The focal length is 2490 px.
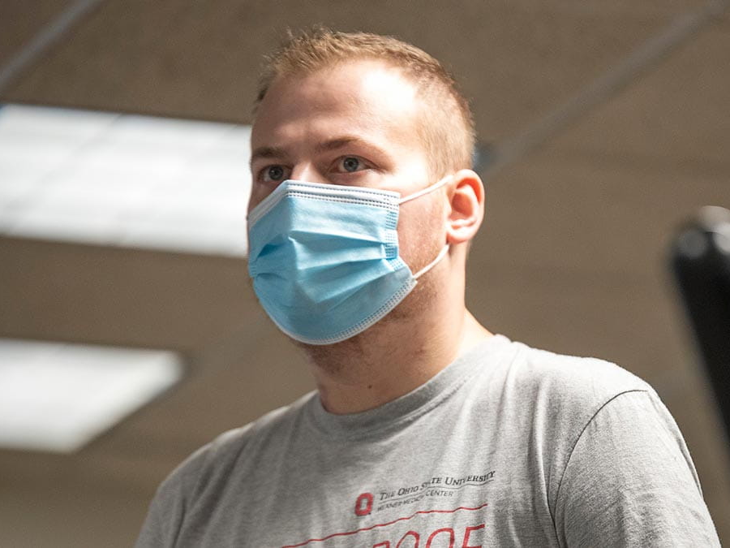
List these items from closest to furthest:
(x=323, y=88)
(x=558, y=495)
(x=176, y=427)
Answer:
(x=558, y=495)
(x=323, y=88)
(x=176, y=427)

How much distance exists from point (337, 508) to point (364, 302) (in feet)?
1.47

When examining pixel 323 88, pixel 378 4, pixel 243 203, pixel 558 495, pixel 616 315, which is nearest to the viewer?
pixel 558 495

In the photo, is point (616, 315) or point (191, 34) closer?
point (191, 34)

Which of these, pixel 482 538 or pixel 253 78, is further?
pixel 253 78

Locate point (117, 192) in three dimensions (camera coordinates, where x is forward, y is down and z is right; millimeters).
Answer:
(8571, -282, -853)

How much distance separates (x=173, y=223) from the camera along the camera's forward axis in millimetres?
9192

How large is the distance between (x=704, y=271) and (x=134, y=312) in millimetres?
9526

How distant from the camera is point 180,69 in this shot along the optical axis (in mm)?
7223

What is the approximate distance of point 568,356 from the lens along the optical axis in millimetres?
2770

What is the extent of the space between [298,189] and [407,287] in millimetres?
192

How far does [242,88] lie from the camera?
7.35 m

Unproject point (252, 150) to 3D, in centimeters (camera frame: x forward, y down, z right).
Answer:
(318, -16, -14)

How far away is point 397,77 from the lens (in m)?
3.12

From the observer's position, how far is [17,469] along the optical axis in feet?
47.6

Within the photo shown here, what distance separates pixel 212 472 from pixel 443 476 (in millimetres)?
563

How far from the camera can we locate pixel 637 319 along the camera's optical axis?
36.0ft

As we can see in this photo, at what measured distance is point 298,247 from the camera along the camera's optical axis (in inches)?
130

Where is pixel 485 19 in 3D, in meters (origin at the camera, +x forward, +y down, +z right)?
(6.88, -0.70, 0.33)

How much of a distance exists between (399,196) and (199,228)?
6.11m

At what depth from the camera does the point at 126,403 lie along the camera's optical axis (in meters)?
12.7

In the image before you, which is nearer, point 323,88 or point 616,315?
point 323,88

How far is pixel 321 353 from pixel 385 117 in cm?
30
